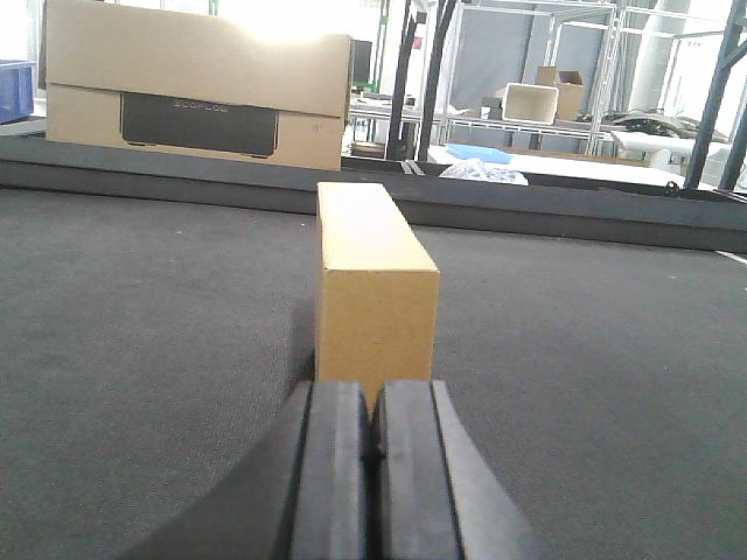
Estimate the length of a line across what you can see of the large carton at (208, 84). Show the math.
True size: about 46.6 cm
Edge pixels: (48, 68), (346, 99)
Apparent size = sqrt((346 - 48)^2 + (99 - 68)^2) = 300 px
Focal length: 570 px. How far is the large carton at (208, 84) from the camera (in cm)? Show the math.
Distance = focal length * true size / apparent size = 570 * 46.6 / 300 = 88.5 cm
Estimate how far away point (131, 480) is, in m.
0.331
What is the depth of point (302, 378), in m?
0.456
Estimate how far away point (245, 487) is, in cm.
8.2
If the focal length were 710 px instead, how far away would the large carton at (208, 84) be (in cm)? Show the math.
Distance = focal length * true size / apparent size = 710 * 46.6 / 300 = 110.3 cm
